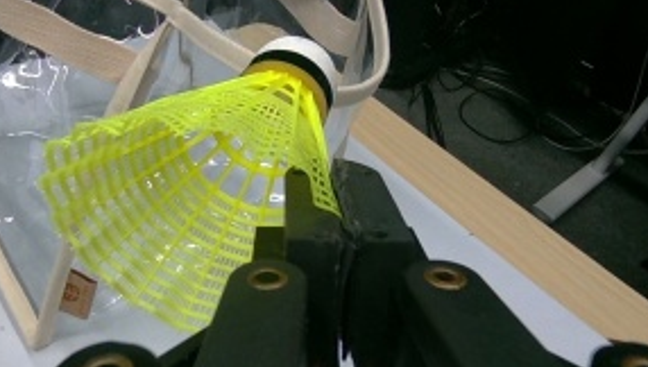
Need depth of the bag located at 148,46 from the camera. Answer in millimeters. Answer: Approx. 238 millimeters
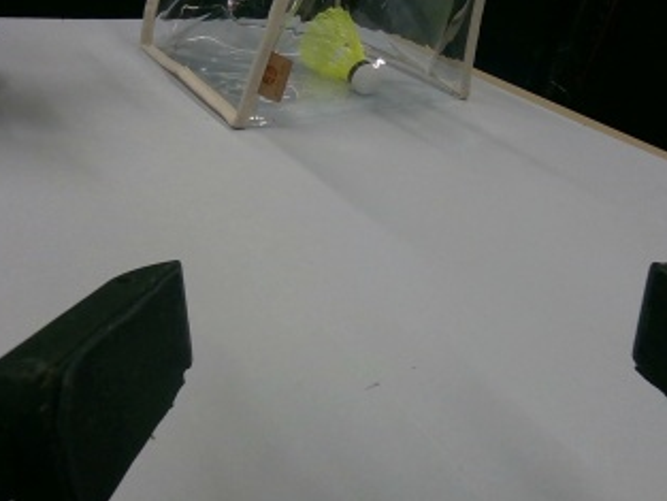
Need depth of the shuttlecock located at 335,45 from the camera. Answer in millimeters. Answer: Approx. 435 millimeters
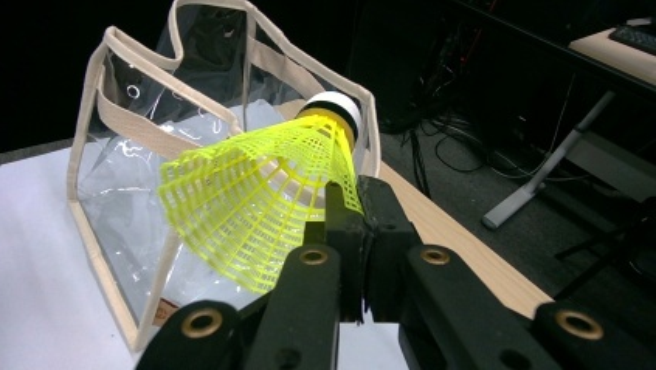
Need depth of pixel 560,119 from the camera. Answer in millimeters. Answer: Approx. 1532 millimeters
